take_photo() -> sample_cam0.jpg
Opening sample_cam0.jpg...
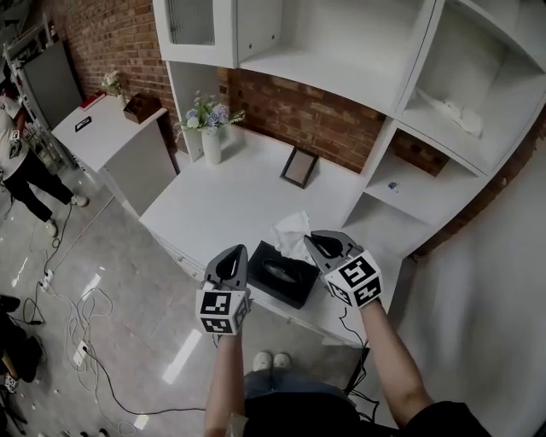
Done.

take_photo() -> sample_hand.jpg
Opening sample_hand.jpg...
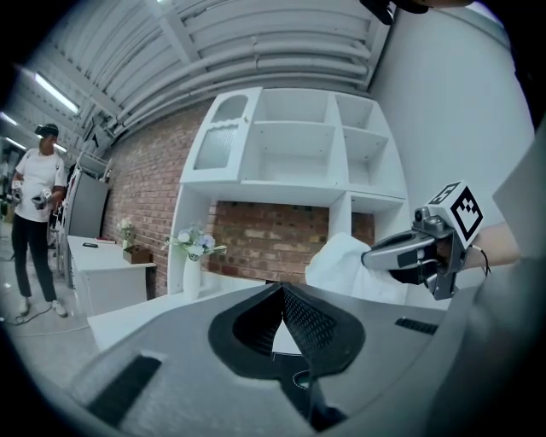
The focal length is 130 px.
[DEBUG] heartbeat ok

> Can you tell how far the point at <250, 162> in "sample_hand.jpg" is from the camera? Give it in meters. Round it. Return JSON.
{"value_m": 0.56}
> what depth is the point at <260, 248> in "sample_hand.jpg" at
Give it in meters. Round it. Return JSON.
{"value_m": 0.71}
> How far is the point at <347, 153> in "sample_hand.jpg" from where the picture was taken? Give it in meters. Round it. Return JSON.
{"value_m": 0.63}
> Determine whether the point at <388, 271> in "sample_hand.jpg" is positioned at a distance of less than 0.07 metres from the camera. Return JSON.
{"value": false}
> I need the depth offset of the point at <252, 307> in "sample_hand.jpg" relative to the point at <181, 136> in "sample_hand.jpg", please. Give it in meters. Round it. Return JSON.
{"value_m": -0.90}
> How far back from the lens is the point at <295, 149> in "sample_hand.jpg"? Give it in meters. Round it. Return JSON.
{"value_m": 0.67}
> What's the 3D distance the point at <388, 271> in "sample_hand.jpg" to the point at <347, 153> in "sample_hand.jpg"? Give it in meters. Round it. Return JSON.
{"value_m": 0.69}
